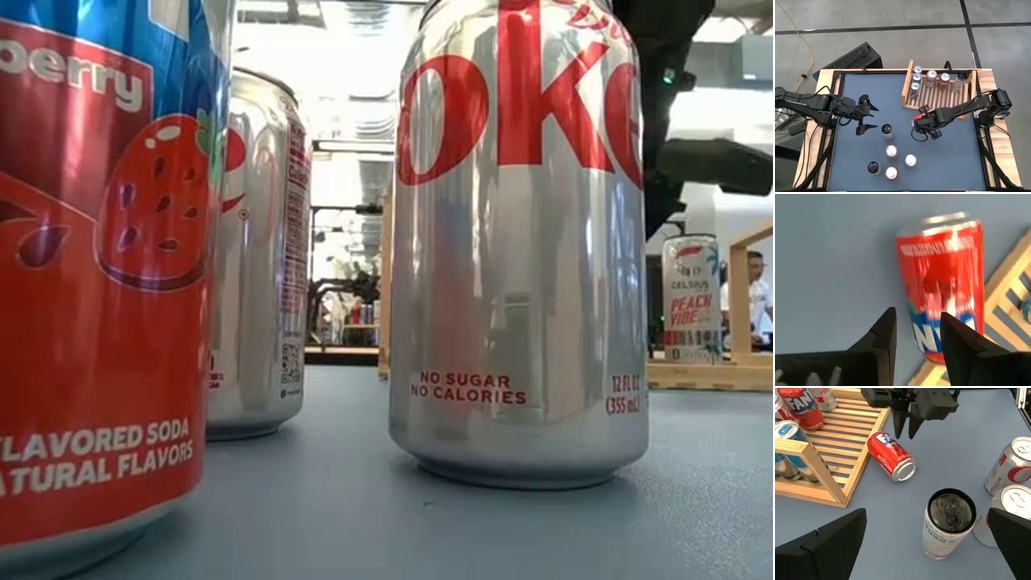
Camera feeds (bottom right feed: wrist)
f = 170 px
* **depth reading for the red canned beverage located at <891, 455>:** 35.0 cm
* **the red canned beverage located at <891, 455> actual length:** 12.4 cm
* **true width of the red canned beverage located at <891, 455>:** 6.0 cm
